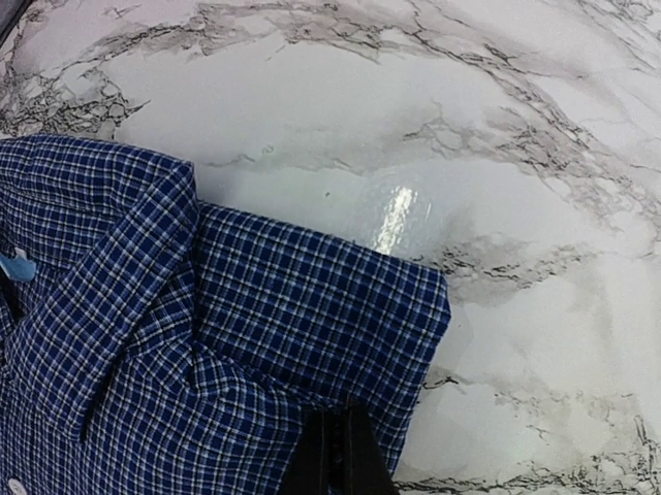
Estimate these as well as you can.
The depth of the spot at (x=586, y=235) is 5.0 in.
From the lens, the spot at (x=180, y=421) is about 4.2 in away.
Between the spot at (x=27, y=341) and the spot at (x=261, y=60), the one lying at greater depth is the spot at (x=261, y=60).
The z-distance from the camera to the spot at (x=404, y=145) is 5.6 in.
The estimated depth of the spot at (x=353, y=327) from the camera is 4.9 in.
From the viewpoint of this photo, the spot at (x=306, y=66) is 6.0 in away.
